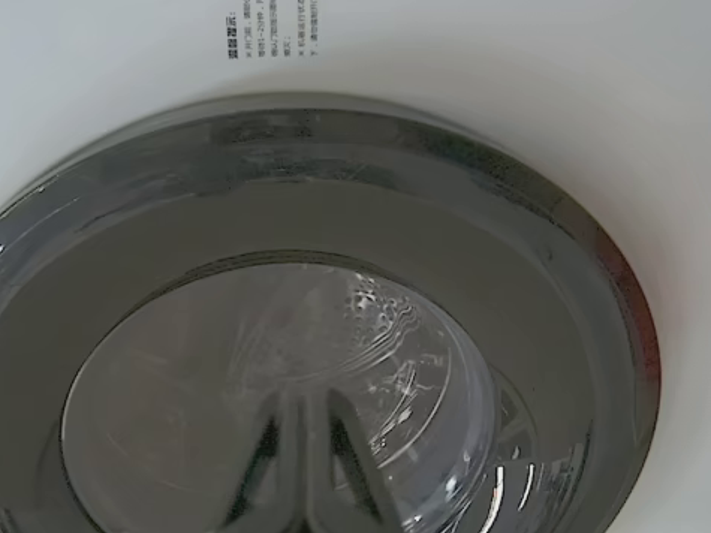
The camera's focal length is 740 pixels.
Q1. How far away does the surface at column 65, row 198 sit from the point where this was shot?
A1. 35.3 centimetres.

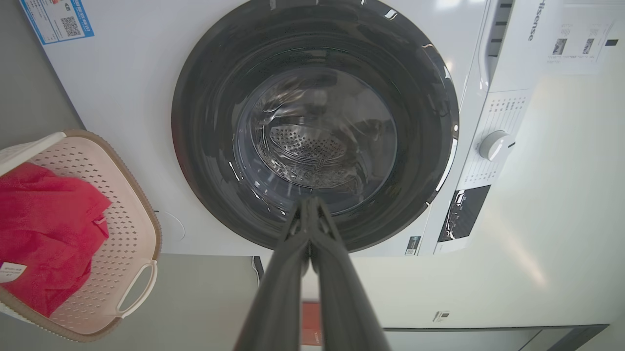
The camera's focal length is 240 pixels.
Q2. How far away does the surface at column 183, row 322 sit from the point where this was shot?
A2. 77.4 centimetres.

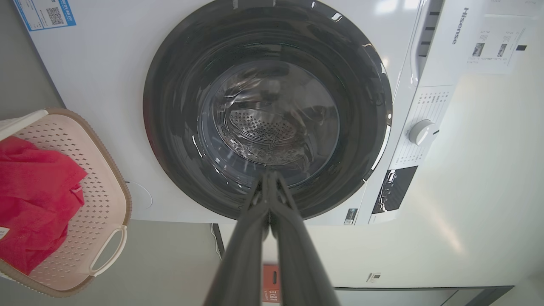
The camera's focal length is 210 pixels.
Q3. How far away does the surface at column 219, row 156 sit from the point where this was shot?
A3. 48.3 centimetres.

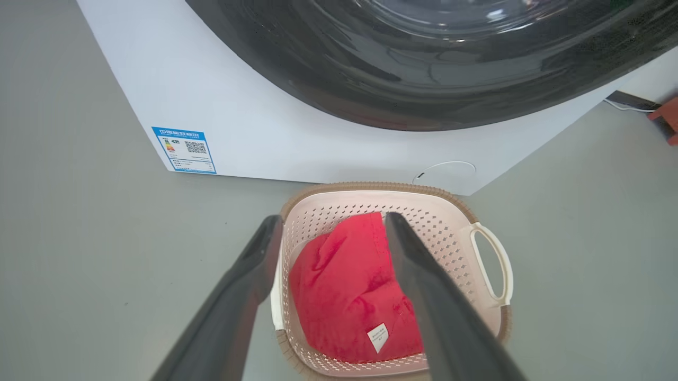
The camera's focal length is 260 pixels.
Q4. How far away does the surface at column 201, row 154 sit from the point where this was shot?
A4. 39.7 centimetres.

